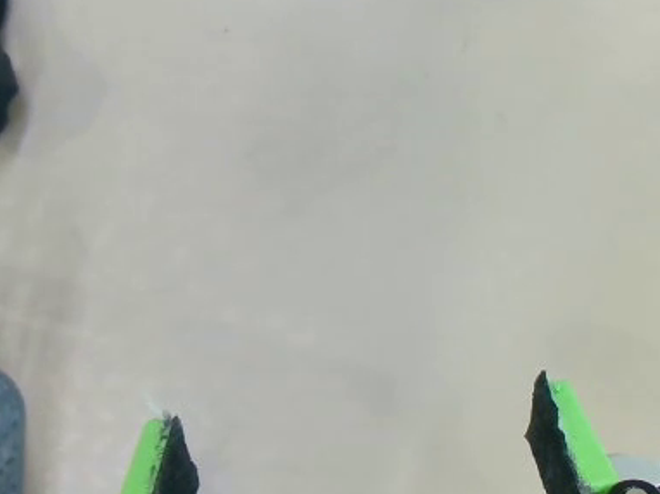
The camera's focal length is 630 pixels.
Calculate the distance from the table @ (386, 180) to the spot at (600, 308). Give it in cm.

11.3

what is distance of the table @ (386, 180) to the camera
Give it in cm.

25.4

how about the spot at (648, 349), is it farther than 40cm from the camera

No.

What's the spatial distance between the spot at (380, 342) and the spot at (619, 168) in cm?

13.1

Report the depth value at the spot at (403, 261). Give it in cm.

25.8

Length of the straight line joining the spot at (624, 0) and the spot at (648, 349) in cm?

16.4

